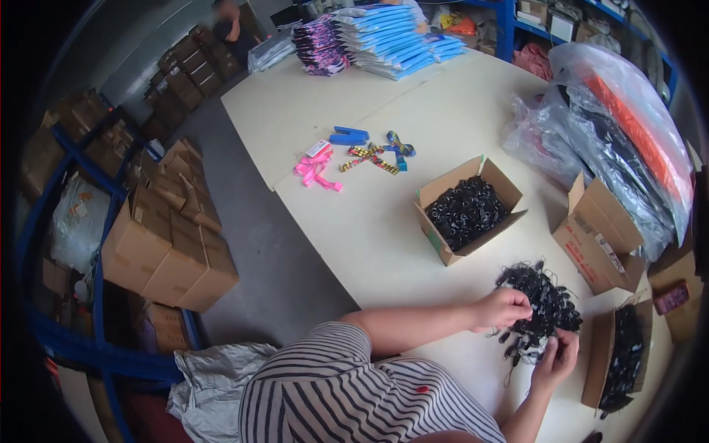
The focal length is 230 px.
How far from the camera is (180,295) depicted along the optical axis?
1.061 metres

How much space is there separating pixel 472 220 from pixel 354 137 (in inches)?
16.65

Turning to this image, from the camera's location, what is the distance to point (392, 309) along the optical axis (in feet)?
1.181

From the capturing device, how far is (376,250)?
0.483 metres

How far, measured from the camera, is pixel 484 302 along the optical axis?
0.301 meters

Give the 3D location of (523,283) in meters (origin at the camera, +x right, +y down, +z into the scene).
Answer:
(0.316, 0.120, 0.360)

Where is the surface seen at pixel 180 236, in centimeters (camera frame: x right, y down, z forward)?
(-113.6, 7.8, 106.5)

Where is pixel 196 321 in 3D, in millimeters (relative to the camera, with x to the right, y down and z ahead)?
(-1260, 736, 1247)

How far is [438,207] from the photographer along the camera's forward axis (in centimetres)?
39.0

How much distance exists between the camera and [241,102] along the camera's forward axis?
3.327 feet

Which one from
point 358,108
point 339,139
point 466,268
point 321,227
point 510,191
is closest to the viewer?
point 510,191

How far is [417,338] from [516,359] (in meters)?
0.214

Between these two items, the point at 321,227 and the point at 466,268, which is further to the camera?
the point at 321,227

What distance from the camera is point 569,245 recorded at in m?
0.333

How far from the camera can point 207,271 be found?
1.143 meters

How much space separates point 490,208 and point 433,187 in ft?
0.369

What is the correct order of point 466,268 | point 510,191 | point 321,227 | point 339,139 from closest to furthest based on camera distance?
point 510,191
point 466,268
point 321,227
point 339,139

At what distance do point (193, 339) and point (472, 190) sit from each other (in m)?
1.764

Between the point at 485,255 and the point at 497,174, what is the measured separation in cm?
16.9

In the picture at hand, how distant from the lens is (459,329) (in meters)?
0.317

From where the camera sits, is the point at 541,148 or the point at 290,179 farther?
the point at 290,179

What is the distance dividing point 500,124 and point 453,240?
471mm

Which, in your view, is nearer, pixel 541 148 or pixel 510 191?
pixel 510 191
